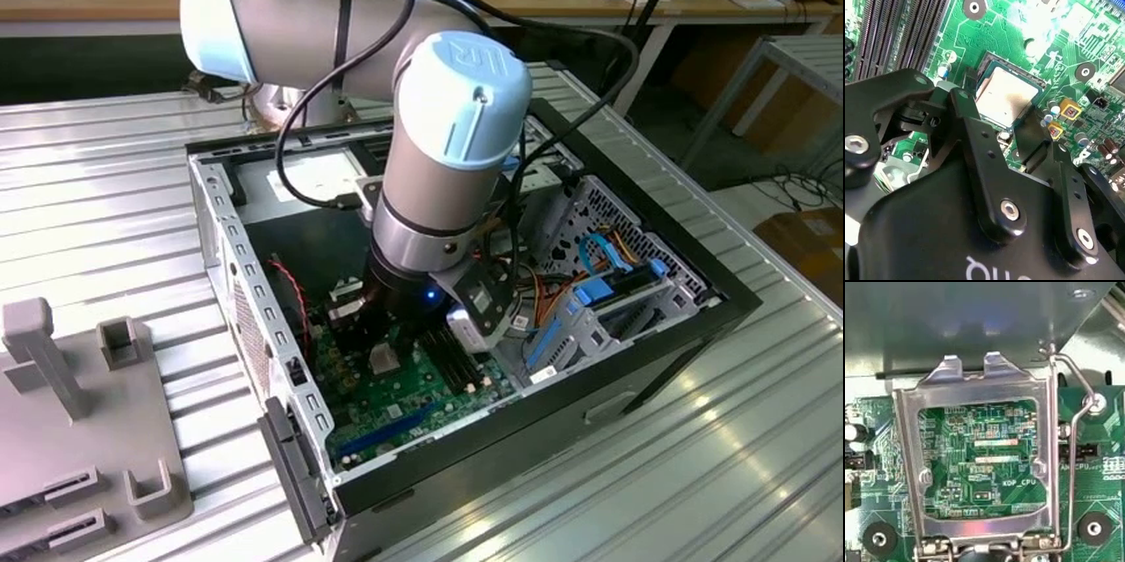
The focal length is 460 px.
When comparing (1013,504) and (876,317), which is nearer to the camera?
(876,317)

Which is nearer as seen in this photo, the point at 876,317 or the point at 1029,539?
the point at 876,317

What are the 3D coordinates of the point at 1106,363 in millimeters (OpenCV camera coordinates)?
(45, -21, 173)

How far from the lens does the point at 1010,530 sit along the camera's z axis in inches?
6.10

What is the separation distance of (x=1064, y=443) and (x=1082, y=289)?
0.072 m

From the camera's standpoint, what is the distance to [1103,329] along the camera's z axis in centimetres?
17.3

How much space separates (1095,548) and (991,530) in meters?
0.038

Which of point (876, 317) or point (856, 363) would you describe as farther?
point (856, 363)

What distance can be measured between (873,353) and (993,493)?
0.203ft

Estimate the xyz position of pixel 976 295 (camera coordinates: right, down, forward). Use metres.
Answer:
(-0.002, -0.024, 0.092)

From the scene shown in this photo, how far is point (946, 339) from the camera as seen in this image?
12.4 centimetres

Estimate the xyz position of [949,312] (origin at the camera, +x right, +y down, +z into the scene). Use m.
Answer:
(-0.008, -0.023, 0.102)

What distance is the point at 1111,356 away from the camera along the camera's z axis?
0.567 feet

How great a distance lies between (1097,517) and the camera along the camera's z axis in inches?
6.27

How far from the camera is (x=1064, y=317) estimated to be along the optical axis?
11.0 centimetres

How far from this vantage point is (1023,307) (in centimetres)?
10.1

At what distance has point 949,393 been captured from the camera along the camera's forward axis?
13.6 cm

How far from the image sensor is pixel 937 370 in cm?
13.2

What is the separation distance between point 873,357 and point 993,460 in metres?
0.053

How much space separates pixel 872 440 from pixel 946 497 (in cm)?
3.3
